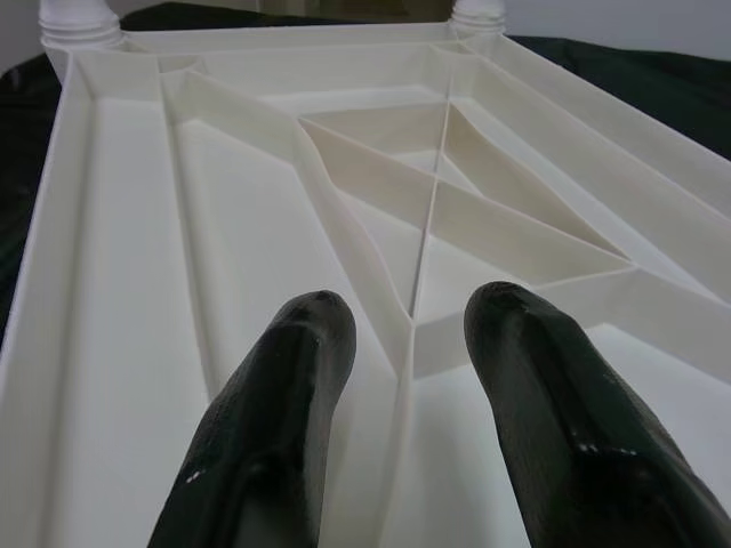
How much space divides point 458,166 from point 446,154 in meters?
0.043

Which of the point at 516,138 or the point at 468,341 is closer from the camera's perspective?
the point at 468,341

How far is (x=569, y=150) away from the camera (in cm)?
27.3

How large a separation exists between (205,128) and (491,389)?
248mm

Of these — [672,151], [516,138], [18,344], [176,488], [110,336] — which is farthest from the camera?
[516,138]

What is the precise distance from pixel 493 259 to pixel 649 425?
0.501 ft

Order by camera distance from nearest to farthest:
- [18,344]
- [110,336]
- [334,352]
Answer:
[334,352]
[18,344]
[110,336]

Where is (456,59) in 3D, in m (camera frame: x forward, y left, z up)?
(0.344, -0.064, 0.159)

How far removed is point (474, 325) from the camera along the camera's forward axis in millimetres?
95

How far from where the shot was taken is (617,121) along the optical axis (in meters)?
0.267

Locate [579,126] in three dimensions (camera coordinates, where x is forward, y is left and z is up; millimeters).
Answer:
(271, -123, 86)

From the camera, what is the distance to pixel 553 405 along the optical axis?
6.3cm

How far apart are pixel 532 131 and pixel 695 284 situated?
0.481ft

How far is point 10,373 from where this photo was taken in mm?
111

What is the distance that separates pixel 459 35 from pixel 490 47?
2.6 cm

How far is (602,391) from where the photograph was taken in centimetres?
6.3

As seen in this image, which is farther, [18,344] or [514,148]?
[514,148]

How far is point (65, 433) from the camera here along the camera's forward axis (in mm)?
123

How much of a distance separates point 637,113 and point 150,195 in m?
0.261

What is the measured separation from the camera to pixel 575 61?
16.58 inches

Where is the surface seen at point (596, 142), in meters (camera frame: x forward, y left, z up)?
(0.259, -0.127, 0.074)

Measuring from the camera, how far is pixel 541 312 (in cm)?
8.0

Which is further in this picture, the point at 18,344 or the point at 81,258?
the point at 81,258
